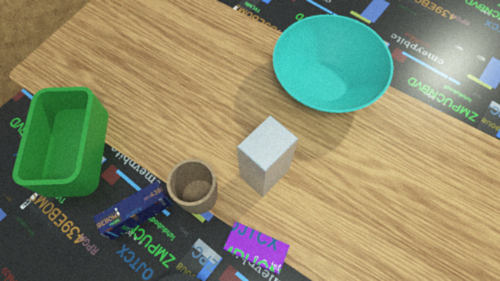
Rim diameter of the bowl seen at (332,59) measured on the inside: 117 mm
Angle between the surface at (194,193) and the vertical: 90 deg
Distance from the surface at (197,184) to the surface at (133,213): 66 mm
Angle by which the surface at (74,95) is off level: 90 deg
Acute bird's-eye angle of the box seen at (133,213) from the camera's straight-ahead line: 58 deg
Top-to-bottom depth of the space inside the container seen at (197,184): 44 mm
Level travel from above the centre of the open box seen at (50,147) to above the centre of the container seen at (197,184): 139 mm
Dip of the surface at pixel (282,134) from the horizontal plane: 0 deg
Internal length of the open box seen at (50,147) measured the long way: 91 mm
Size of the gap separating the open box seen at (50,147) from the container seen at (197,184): 80 mm
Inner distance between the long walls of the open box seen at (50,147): 50 mm
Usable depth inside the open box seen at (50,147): 35 mm
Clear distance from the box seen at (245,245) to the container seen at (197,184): 25 mm
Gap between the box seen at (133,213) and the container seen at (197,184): 6 mm
